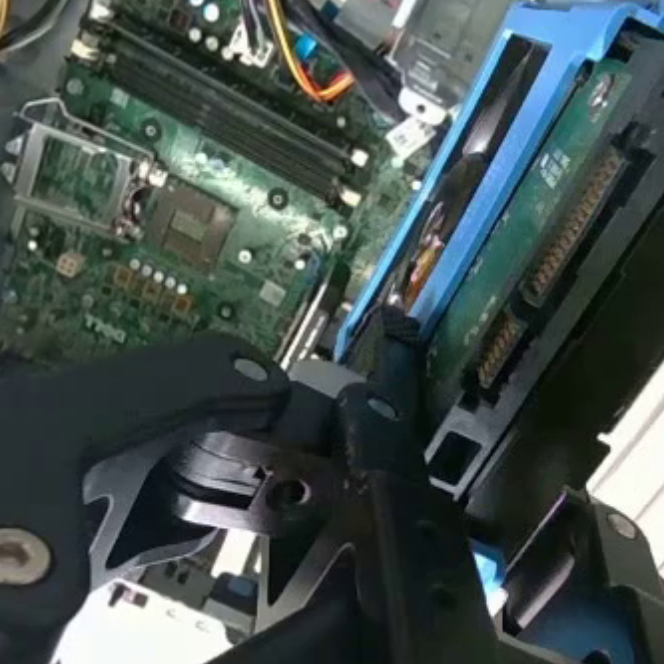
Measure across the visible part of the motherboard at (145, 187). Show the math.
Physical size ~ 18.4 cm
Edges: (30, 127), (346, 294)
Apparent size = sqrt((346 - 30)**2 + (294 - 127)**2) = 357 px
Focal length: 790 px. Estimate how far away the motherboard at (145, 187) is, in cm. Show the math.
Depth = focal length * physical size / apparent size = 790 * 18.4 / 357 = 40.7 cm
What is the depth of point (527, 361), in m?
0.128
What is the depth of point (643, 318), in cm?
12.3
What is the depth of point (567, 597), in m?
0.117
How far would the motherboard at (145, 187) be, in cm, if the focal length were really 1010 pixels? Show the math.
Depth = focal length * physical size / apparent size = 1010 * 18.4 / 357 = 52.1 cm
